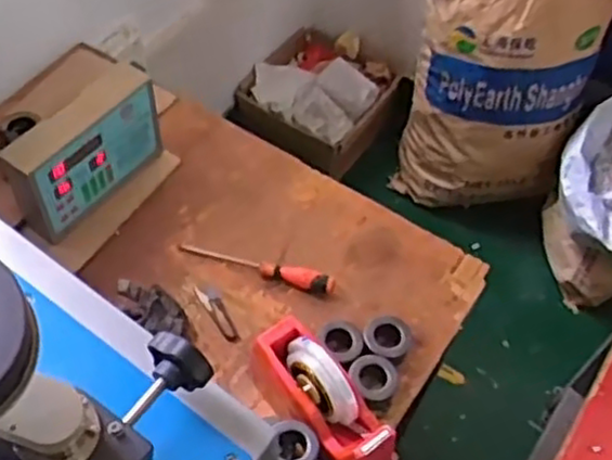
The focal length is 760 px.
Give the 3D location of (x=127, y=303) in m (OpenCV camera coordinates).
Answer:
(-0.230, 0.094, 0.960)

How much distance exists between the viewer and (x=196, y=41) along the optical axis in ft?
5.68

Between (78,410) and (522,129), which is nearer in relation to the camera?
(78,410)

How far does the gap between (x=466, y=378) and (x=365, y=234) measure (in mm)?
721

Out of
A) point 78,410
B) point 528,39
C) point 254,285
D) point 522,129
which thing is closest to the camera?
point 78,410

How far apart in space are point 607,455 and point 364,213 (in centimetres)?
44.8

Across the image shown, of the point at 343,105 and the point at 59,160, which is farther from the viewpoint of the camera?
the point at 343,105

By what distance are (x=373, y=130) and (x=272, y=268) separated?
2.854 feet

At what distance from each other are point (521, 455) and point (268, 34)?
114.0 centimetres

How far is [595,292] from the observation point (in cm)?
174.1

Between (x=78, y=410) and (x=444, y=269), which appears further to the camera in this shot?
(x=444, y=269)

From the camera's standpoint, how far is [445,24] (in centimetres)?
160.6

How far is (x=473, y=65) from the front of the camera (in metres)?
1.62

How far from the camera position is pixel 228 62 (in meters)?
1.85

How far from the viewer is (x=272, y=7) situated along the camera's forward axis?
6.182ft

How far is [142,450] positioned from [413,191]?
4.587 ft

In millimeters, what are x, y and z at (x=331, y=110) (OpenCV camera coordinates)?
(61, -292, 1897)

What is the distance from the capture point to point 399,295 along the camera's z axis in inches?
41.64

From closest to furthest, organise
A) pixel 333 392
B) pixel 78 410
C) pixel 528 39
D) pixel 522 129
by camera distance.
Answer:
pixel 78 410, pixel 333 392, pixel 528 39, pixel 522 129

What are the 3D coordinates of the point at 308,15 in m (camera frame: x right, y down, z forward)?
(0.002, -0.539, 1.961)

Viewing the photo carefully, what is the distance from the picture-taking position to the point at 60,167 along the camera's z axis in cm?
98.0

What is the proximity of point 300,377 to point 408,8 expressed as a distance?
3.938ft

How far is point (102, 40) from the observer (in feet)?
4.41
